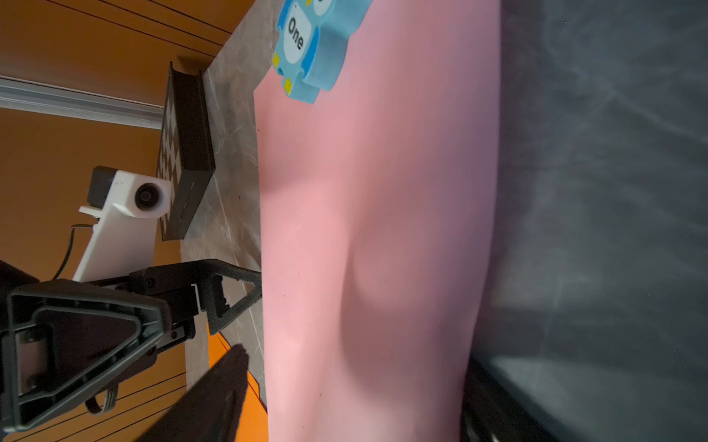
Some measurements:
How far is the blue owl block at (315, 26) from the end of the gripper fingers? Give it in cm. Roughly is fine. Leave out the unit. 15
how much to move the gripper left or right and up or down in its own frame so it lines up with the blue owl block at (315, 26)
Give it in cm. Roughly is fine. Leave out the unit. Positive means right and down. (-2, -11)
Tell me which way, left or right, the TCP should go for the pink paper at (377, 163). right
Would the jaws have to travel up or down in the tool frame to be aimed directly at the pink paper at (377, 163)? up
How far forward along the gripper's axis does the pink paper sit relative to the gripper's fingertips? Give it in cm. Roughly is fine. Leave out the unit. 5
